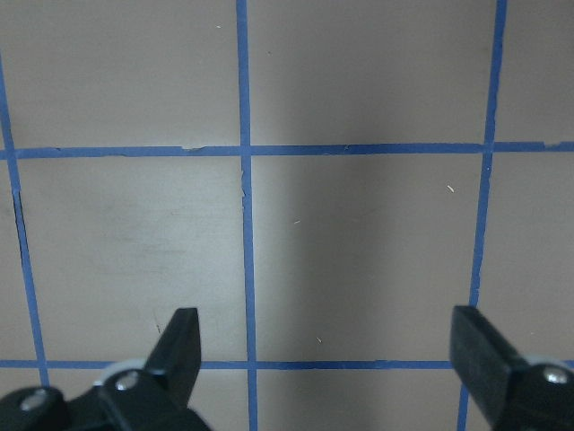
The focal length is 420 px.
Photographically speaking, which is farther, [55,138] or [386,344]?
[386,344]

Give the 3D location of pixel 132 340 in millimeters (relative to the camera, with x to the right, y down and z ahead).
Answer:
(-180, 141, 465)

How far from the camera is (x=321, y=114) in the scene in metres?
0.407

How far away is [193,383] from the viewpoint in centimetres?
13.7

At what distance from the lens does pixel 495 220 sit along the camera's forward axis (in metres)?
0.427

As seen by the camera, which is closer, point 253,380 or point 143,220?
point 143,220

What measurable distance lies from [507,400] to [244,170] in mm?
346

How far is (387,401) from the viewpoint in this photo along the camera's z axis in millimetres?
475

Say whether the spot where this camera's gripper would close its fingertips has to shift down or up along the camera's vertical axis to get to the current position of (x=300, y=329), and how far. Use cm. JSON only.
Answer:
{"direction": "down", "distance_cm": 8.7}

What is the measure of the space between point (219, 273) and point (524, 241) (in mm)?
319

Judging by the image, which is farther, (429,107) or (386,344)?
(386,344)

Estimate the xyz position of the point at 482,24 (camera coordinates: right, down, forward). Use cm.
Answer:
(17.5, -17.5, 38.7)

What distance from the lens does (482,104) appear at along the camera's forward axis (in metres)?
0.403

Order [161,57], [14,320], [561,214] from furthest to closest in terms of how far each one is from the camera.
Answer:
[14,320], [561,214], [161,57]

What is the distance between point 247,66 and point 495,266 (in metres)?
0.322

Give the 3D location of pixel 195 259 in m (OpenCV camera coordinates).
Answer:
(-0.105, 0.048, 0.442)

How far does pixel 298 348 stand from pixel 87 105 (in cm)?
33.2

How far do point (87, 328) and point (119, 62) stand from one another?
0.934ft

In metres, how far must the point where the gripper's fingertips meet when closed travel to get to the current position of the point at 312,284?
0.289

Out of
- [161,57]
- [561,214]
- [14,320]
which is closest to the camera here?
[161,57]

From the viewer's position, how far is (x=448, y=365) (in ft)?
1.524

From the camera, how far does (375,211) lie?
42.7 cm

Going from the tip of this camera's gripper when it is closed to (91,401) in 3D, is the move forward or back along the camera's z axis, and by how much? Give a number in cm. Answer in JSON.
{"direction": "back", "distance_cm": 6.2}

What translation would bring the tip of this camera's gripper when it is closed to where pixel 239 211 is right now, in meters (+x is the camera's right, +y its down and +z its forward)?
(-0.067, -0.041, 0.271)

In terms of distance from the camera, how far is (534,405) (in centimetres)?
8.7

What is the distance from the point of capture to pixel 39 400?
0.302ft

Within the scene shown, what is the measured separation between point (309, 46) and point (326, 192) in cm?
14.0
